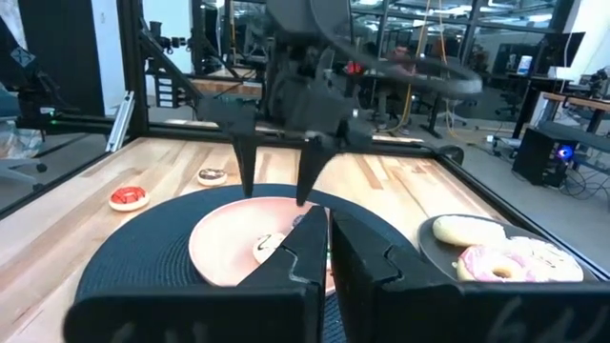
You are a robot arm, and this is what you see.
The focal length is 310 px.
Q: Find the gripper displacement, left-right and up-down in the camera view, that aligns it with the cream donut at pixel column 464, row 232. Give it in mm. Use a full sentence.
A: Lining the jaws up with the cream donut at pixel column 464, row 232 requires a translation of 189 mm to the right and 151 mm down.
Q: Tell me the sideways offset of the red-iced donut at pixel column 128, row 200 relative to the end effector. Give it in mm. Use a full sentence.
A: Laterally, the red-iced donut at pixel column 128, row 200 lies away from the gripper tips by 258 mm to the left.
Q: What move in the plane perpendicular to the gripper's axis makes the tool tip face the pink plate at pixel column 227, row 232 head-on (mm)? Use a full sentence.
A: Aligning the claw with the pink plate at pixel column 227, row 232 in the gripper frame takes 108 mm to the left and 153 mm down.
Q: Left or right of the gripper: the dark grey plate at pixel column 441, row 252? Use a full sentence.
A: In this image, the dark grey plate at pixel column 441, row 252 sits on the gripper's right.
